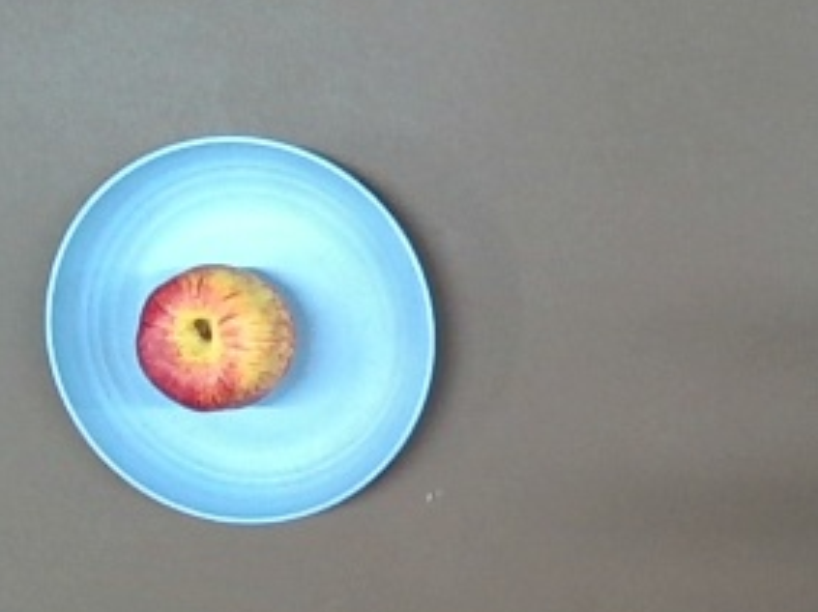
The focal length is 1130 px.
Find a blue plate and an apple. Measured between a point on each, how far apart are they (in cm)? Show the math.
Blue plate: pixel (250, 204), depth ≈ 58.0 cm
Apple: pixel (213, 323), depth ≈ 53.4 cm
Offset across the image ≈ 6.6 cm
Depth offset = 58.0 − 53.4 = 4.6 cm
Total distance = √(offset across the image² + depth offset²) = √(6.6² + 4.6²) = 8.0 cm
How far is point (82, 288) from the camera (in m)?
0.578
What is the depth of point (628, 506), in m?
0.620
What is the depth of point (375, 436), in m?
0.594
